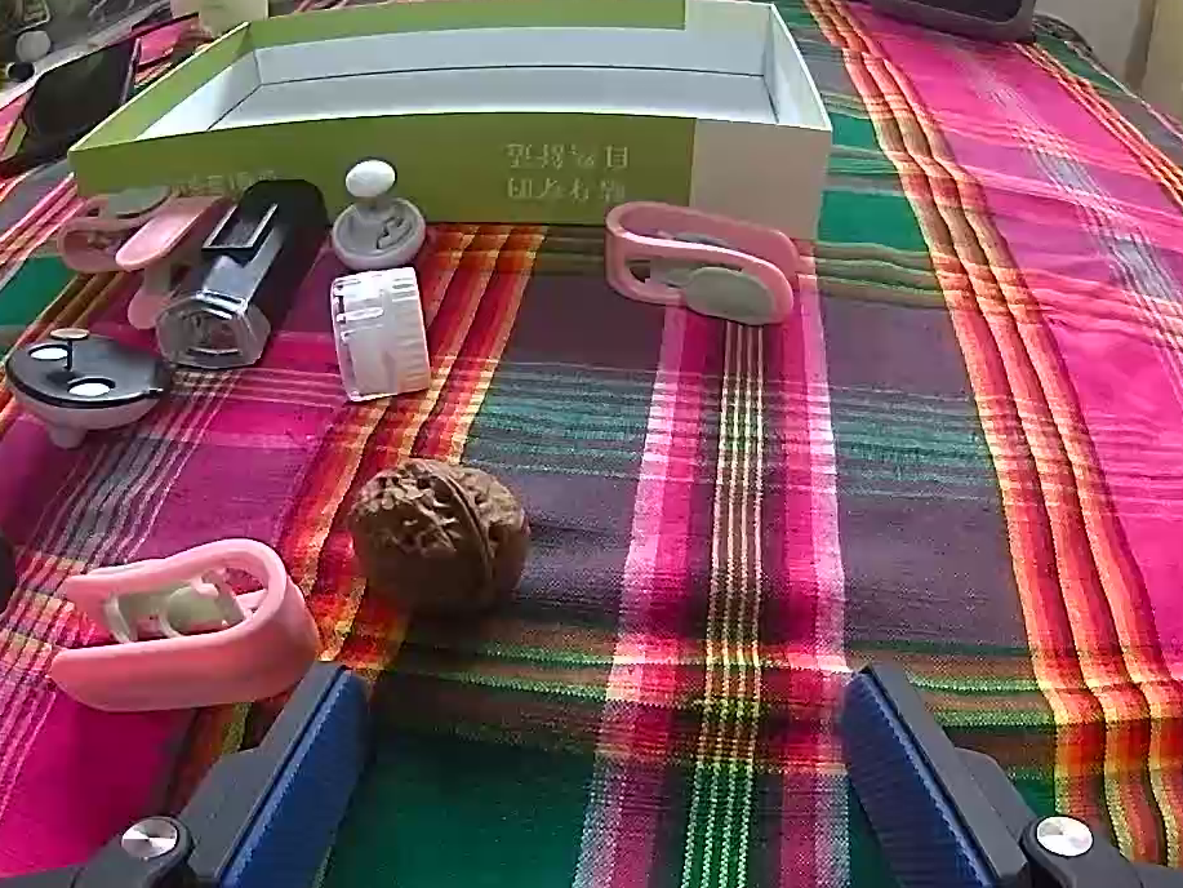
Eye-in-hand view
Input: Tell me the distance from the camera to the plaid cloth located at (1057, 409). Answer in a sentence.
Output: I'd estimate 17 centimetres.
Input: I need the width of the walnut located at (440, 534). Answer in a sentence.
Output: It's about 3 centimetres across.
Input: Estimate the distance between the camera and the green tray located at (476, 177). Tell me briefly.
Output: 21 centimetres or so.
